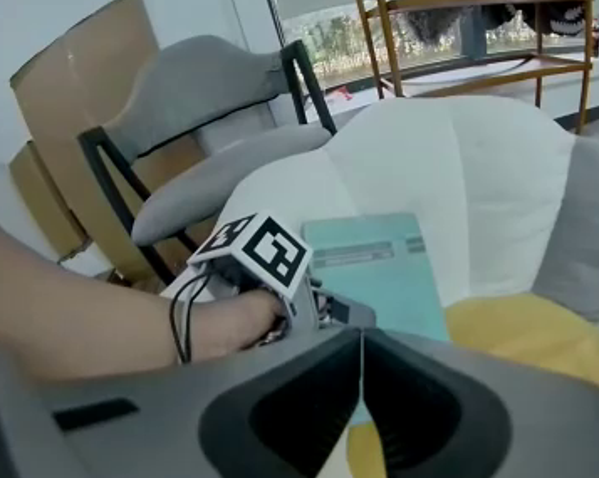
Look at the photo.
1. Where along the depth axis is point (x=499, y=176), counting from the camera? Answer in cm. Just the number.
33
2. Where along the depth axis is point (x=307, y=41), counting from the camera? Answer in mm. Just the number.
875
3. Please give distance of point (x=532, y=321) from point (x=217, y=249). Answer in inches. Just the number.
18
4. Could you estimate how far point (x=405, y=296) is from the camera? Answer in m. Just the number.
0.31
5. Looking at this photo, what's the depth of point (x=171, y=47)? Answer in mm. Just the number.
627
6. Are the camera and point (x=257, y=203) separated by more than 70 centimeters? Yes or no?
No
